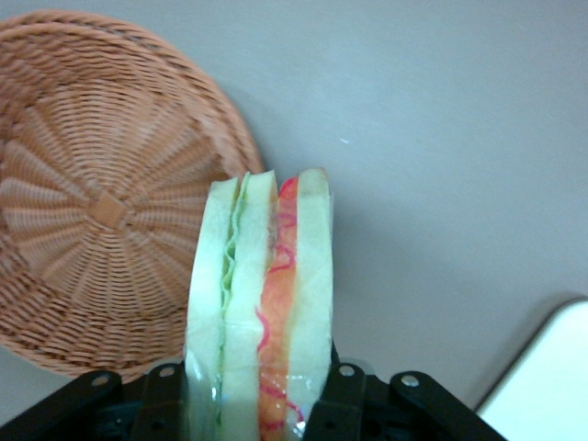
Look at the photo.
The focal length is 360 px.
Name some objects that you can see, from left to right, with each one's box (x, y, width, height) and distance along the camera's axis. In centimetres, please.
1. brown wicker basket: [0, 10, 262, 370]; 30.0 cm
2. white rectangular object: [479, 301, 109, 140]; 34.2 cm

